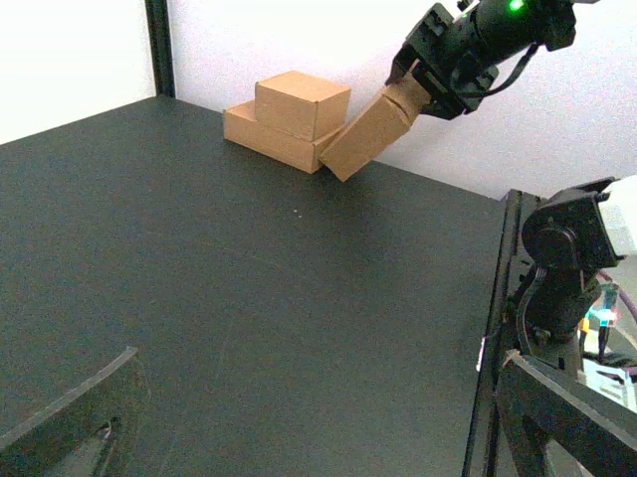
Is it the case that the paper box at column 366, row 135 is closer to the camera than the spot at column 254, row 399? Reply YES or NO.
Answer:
NO
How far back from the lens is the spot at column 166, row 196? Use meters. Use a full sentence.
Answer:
Relative to the camera, the spot at column 166, row 196 sits at a depth of 0.517 meters.
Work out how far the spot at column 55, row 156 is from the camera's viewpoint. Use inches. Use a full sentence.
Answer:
Looking through the camera, the spot at column 55, row 156 is about 22.1 inches away.
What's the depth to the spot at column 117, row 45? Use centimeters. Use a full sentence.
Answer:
In camera coordinates, the spot at column 117, row 45 has a depth of 71.6 centimeters.
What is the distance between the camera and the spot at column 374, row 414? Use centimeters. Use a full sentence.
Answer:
The spot at column 374, row 414 lies at roughly 31.2 centimeters from the camera.
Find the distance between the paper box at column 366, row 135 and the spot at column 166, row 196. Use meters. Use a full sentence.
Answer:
Measured point to point, the paper box at column 366, row 135 and the spot at column 166, row 196 are 0.275 meters apart.
